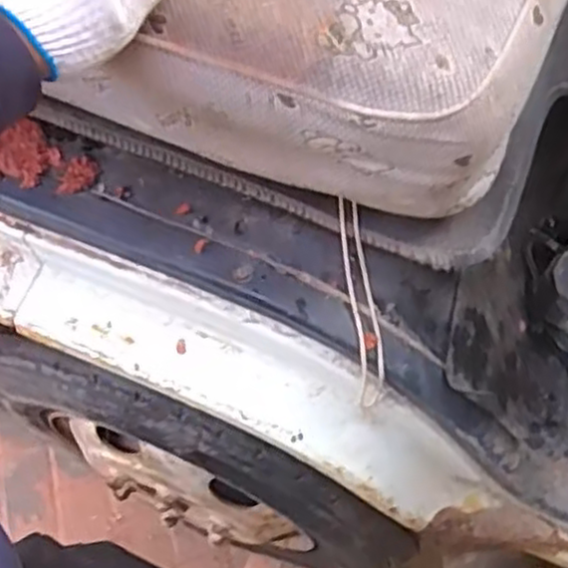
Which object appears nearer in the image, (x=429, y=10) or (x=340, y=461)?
(x=429, y=10)

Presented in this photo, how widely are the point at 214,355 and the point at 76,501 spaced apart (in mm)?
940

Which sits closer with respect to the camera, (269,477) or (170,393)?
(170,393)

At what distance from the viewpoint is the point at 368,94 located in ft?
1.546

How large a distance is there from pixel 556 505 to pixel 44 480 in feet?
3.520

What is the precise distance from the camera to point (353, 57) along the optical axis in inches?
18.38

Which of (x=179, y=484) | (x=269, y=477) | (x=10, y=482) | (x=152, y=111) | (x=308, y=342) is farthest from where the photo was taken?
(x=10, y=482)

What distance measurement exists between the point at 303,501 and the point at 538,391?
0.303 m

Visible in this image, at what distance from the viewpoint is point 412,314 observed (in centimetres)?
65.6

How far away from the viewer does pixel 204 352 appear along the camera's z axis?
70.1cm

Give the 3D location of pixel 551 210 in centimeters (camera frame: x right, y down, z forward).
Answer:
(31.3, -8.6, 84.5)

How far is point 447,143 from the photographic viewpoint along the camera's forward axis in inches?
18.99

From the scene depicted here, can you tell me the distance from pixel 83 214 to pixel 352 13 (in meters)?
0.308

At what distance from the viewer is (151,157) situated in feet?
2.197

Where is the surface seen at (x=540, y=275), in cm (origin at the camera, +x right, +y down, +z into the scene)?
(28.8, -1.0, 81.4)

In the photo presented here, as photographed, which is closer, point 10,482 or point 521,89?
point 521,89

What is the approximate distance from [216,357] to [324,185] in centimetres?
20.9

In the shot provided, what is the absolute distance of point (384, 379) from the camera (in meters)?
0.639

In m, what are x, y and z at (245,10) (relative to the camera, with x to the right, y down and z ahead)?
(-0.025, -0.180, 0.479)

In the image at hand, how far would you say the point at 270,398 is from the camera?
27.08 inches

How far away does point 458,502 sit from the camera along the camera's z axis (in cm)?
79.0

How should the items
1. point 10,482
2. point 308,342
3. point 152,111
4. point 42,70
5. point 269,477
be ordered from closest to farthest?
1. point 42,70
2. point 152,111
3. point 308,342
4. point 269,477
5. point 10,482

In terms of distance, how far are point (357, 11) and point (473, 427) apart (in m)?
0.396
